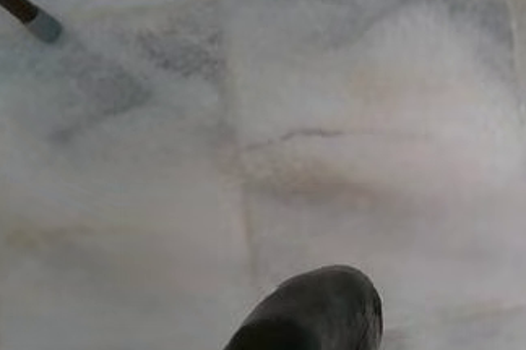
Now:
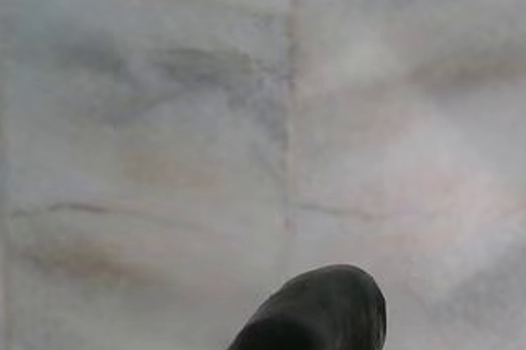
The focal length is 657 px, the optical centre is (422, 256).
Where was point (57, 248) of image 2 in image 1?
[294, 177]
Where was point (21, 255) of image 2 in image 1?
[260, 188]
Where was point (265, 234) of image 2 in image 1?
[501, 135]
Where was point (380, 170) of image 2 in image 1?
out of view
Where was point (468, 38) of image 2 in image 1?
out of view
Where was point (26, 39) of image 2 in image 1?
out of view
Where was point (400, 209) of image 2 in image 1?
out of view
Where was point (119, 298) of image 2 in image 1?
[361, 219]
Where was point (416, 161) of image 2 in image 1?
out of view
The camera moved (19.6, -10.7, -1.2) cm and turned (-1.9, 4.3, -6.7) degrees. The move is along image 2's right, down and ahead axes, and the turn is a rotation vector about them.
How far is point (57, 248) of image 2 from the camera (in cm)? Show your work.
Match in image 1: (294, 177)
Lens distortion: small
With the camera's turn undone = (294, 177) rotated by (1.9, -4.3, 6.7) degrees = (253, 136)
Disparity in x = 253 - 57 = 196 px
Pixels from centre = 253 - 422 = -169 px
Depth = (focal length · move right - pixels from centre · move ahead) / disparity = (657 · 19.6 - (-169) · (-1.2)) / 196 = (12877.2 - 202.8) / 196 = 12674.4 / 196 = 64.7 cm
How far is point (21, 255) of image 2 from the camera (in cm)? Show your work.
Match in image 1: (260, 188)
Lens distortion: small
With the camera's turn undone = (260, 188) rotated by (1.9, -4.3, 6.7) degrees = (217, 142)
Disparity in x = 217 - 21 = 196 px
Pixels from centre = 217 - 422 = -205 px
Depth = (focal length · move right - pixels from centre · move ahead) / disparity = (657 · 19.6 - (-205) · (-1.2)) / 196 = (12877.2 - 246) / 196 = 12631.2 / 196 = 64.4 cm
